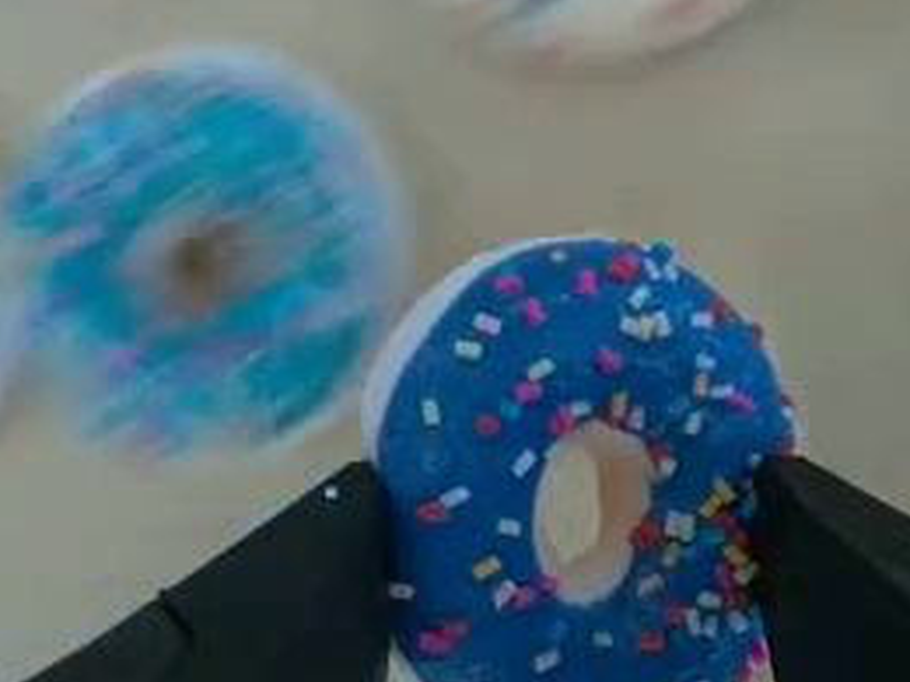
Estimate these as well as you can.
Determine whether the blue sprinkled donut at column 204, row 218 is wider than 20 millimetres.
Yes
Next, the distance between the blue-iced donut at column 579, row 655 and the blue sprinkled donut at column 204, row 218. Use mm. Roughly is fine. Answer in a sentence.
The 3D distance between the blue-iced donut at column 579, row 655 and the blue sprinkled donut at column 204, row 218 comes to 65 millimetres.
